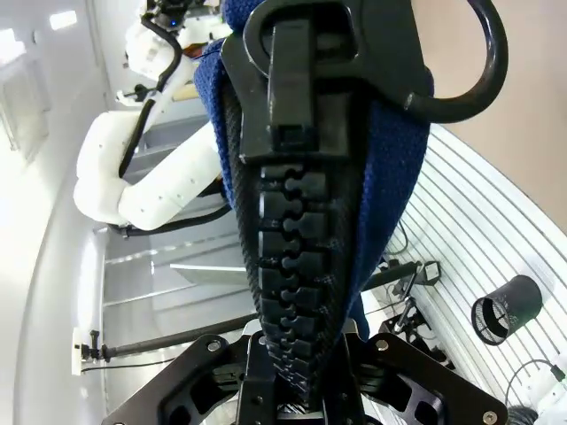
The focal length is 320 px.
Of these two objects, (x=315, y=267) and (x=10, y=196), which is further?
(x=10, y=196)

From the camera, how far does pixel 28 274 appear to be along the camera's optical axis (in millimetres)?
2013

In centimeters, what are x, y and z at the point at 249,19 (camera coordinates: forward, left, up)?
(6.1, 0.7, 4.3)

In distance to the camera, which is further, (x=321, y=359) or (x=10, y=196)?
(x=10, y=196)

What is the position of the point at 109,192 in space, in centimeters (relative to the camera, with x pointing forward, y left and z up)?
(63.4, 38.1, 5.8)

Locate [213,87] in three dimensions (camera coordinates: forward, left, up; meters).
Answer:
(0.070, 0.016, 0.031)

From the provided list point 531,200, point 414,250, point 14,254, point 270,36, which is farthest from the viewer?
point 14,254

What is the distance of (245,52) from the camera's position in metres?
0.064

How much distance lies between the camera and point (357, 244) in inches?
2.82

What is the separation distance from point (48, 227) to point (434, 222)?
125.22 inches

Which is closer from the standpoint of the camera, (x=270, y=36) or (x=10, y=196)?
(x=270, y=36)

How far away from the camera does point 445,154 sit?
51.2cm

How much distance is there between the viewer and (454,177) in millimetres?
510

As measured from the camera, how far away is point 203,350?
0.323ft

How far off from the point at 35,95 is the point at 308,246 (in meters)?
3.893

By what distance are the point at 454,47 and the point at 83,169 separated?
769 millimetres

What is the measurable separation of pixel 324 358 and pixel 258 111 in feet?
0.208

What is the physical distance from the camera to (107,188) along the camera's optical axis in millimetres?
633

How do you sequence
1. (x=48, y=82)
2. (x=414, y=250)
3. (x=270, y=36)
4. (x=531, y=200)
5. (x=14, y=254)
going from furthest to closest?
(x=48, y=82) > (x=14, y=254) > (x=414, y=250) > (x=531, y=200) > (x=270, y=36)

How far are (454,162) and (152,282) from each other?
3.486 m

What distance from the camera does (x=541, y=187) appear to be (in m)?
0.332

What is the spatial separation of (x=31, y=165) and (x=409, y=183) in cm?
339.2

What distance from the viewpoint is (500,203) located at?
1.393 ft
